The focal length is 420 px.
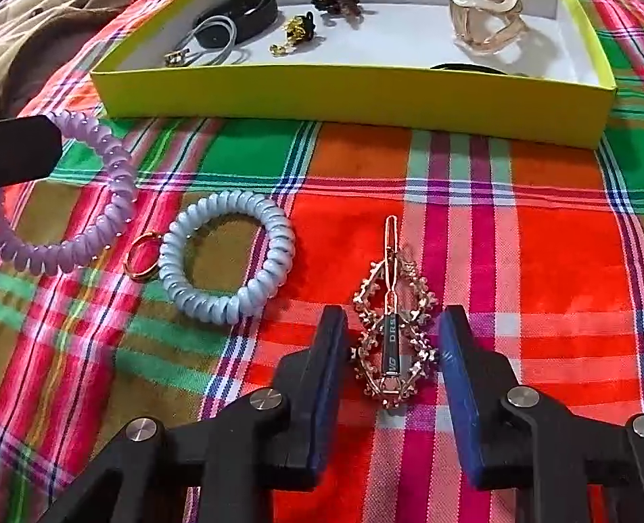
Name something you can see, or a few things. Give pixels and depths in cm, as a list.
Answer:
- gold hair clip (393, 329): 12.3 cm

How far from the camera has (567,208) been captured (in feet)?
0.45

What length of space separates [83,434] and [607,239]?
20.3 cm

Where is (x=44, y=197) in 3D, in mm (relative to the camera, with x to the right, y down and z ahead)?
(-156, -30, 193)

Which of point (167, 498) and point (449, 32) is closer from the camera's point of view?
point (167, 498)

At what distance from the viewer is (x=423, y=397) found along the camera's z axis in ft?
0.38

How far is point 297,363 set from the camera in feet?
0.32

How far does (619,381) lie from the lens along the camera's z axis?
10.2cm

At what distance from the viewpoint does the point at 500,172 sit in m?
0.15

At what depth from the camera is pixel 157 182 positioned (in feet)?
0.61

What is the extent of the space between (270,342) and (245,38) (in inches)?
8.20

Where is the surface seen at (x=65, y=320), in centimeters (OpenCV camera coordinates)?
(-10.9, 2.7, 15.1)

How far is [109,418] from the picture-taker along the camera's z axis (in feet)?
0.41

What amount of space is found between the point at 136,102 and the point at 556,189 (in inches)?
8.62

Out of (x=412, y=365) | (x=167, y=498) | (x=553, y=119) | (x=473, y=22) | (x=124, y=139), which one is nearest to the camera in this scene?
(x=167, y=498)

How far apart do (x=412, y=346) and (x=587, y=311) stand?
60 mm

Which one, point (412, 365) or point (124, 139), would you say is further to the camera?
point (124, 139)

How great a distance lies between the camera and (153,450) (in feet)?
0.23
